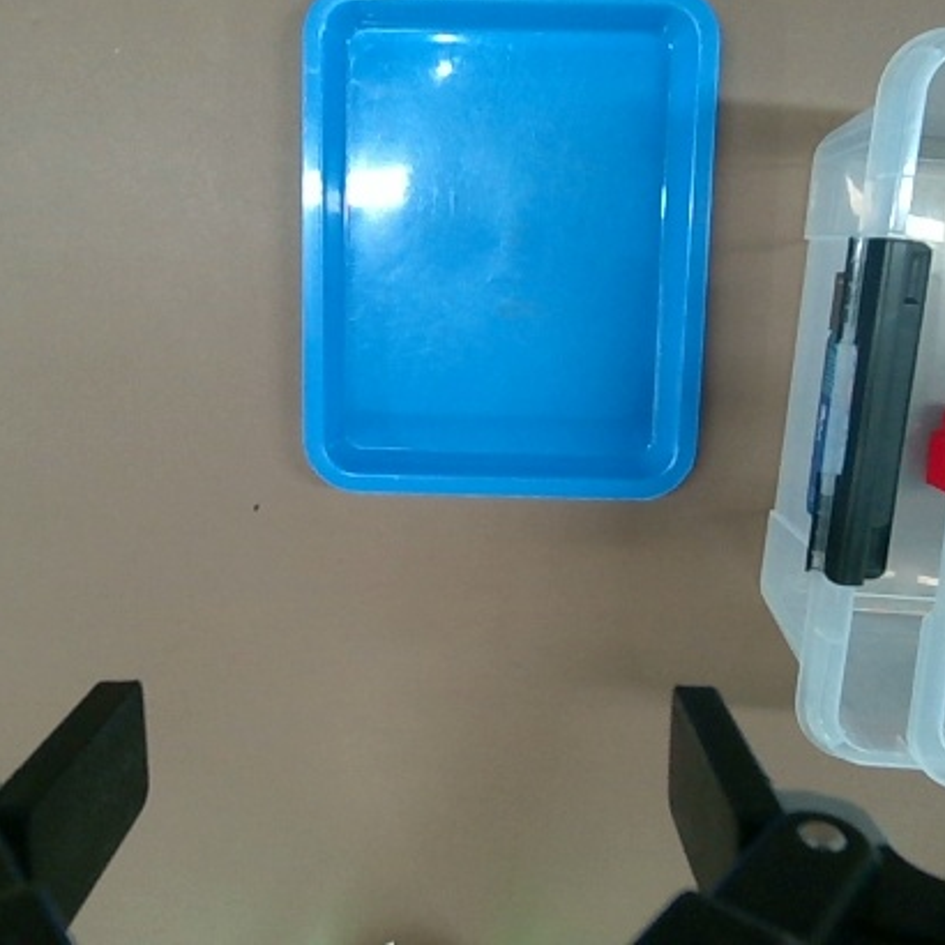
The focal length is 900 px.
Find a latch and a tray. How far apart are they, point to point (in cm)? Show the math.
Latch: at (872, 416), depth ≈ 44.6 cm
Tray: at (326, 256), depth ≈ 58.5 cm
Gap in the image plane ≈ 31.2 cm
Depth gap = 58.5 − 44.6 = 13.9 cm
Total distance = √(gap in the image plane² + depth gap²) = √(31.2² + 13.9²) = 34.2 cm
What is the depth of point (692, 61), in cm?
56.5
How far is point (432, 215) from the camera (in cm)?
60.3
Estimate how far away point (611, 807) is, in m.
0.67
